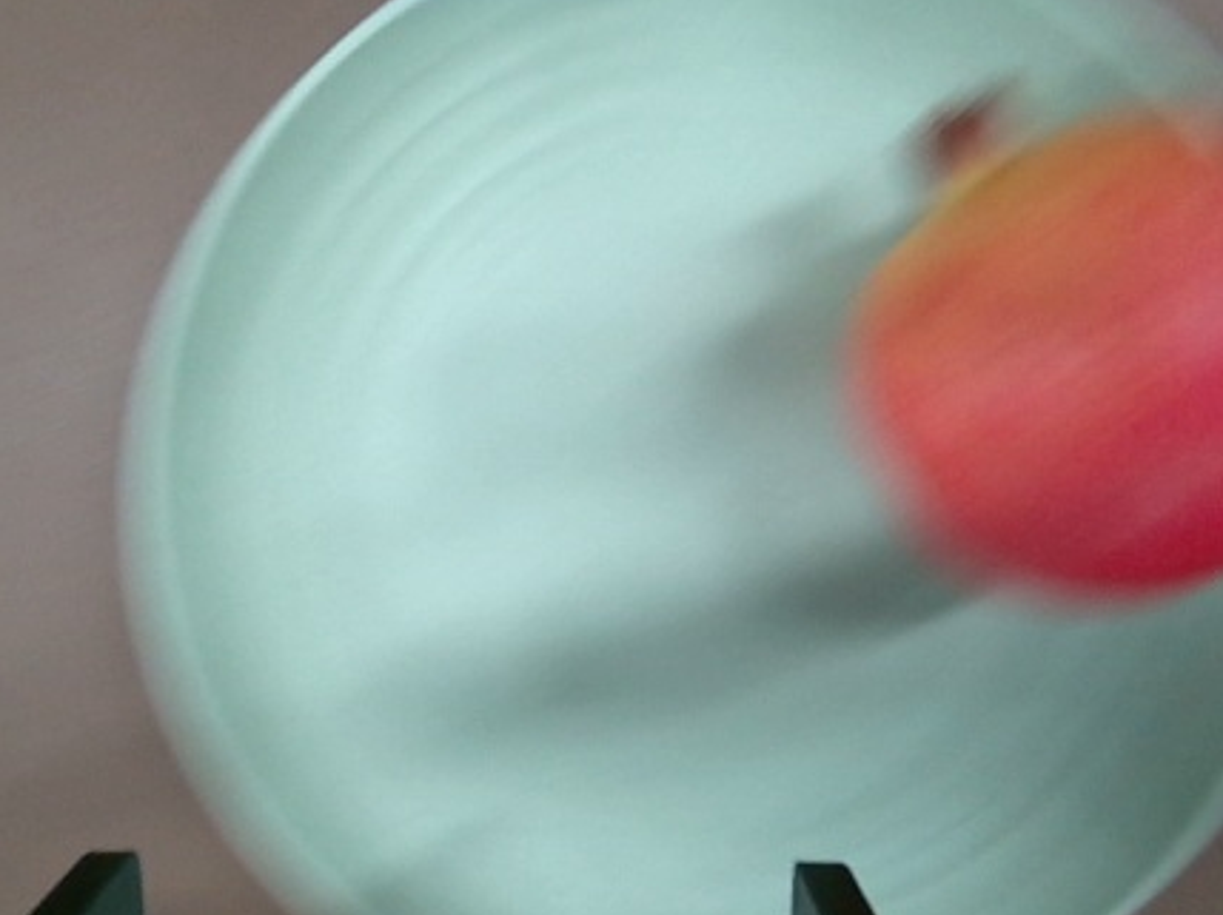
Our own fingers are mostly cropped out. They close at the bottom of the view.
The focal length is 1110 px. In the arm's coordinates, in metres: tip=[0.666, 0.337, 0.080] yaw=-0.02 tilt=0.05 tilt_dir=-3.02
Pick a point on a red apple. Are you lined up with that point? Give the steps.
Red apple: at (1130, 349)
Going straight down, the gripper lands at: (513, 715)
Offset right in the image ≈ 0.093 m
Offset up in the image ≈ 0.078 m
Image right, in the arm's axes = (cos(yaw), sin(yaw)) = (cos(-0.02), sin(-0.02)) = (1.000, -0.020)
Image up, in the arm's axes = (-sin(yaw), cos(yaw)) = (0.020, 1.000)
Move = offset right · image right + offset up · image up = 0.093 · (1.000, -0.020) + 0.078 · (0.020, 1.000) = (0.095, 0.076) m
New position = tip + move = (0.666, 0.337) + (0.095, 0.076) = (0.761, 0.413) m
Length of the move = √(0.095² + 0.076²) = 0.122 m
Lined up (within 0.02 m)? 0.122 ≥ 0.02, so no
